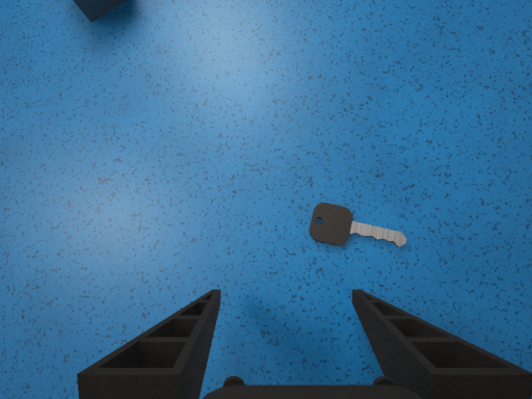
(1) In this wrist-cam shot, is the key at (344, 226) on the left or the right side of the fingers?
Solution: Right
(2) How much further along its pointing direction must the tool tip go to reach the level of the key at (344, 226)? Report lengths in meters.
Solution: Approx. 0.020 metres
